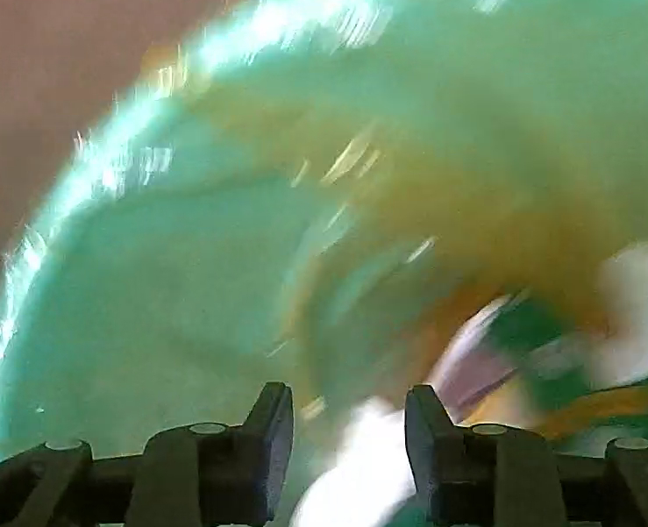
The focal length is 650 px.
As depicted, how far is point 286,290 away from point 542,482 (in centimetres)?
15.8

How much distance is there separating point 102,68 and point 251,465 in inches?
5.74

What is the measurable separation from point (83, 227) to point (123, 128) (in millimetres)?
32

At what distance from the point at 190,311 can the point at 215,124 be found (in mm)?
70

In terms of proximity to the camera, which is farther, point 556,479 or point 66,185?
point 66,185

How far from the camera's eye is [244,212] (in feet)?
0.657

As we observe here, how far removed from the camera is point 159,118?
0.167 meters

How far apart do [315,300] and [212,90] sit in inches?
3.76

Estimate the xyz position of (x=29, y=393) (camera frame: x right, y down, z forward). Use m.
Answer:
(-0.089, 0.039, 0.180)

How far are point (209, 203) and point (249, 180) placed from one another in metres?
0.014

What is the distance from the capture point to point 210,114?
17.0cm

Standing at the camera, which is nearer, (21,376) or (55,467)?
(55,467)

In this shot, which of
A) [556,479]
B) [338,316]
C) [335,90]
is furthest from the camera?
[338,316]

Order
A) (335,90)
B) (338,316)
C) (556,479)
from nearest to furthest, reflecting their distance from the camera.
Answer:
(556,479)
(335,90)
(338,316)

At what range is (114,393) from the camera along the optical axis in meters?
0.205

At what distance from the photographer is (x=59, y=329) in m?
0.185

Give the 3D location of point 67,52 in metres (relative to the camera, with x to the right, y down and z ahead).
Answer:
(-0.079, -0.064, 0.181)

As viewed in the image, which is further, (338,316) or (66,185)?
(338,316)

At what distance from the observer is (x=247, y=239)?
0.209m

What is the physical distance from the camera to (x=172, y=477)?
0.083 meters

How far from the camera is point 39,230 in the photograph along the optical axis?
0.585ft

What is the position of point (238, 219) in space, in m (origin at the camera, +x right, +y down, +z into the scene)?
(-0.027, -0.014, 0.202)

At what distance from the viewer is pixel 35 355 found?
0.593 ft
